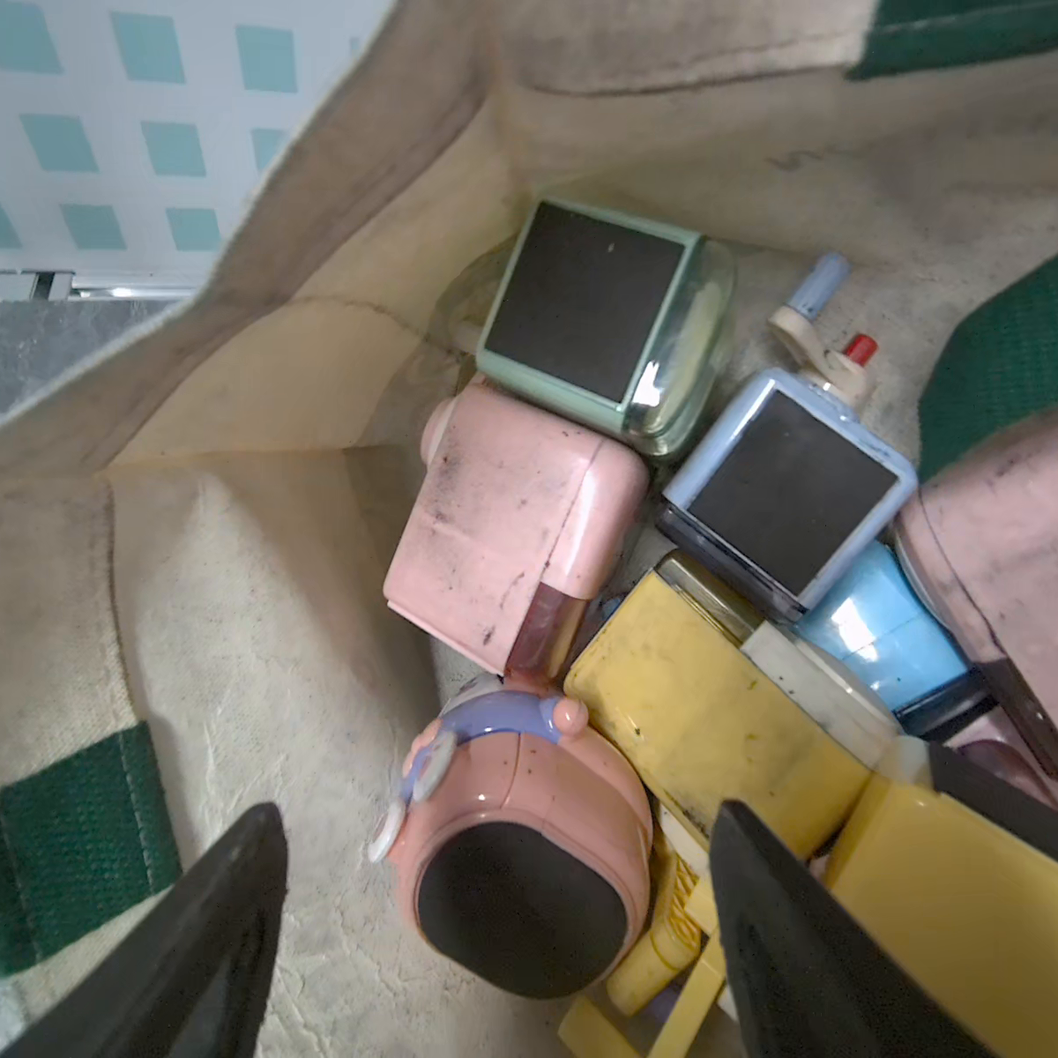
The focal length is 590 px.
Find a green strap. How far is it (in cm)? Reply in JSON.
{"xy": [29, 868], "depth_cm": 11.9}
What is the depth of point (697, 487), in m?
0.177
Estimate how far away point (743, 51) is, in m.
0.093
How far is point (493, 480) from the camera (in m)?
0.183
